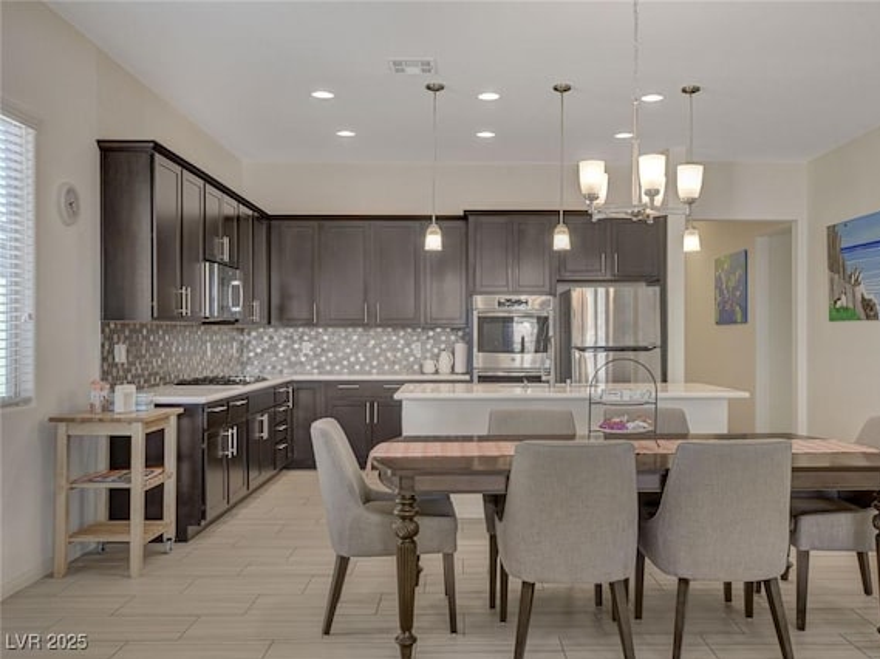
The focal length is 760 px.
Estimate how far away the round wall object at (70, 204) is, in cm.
392.2
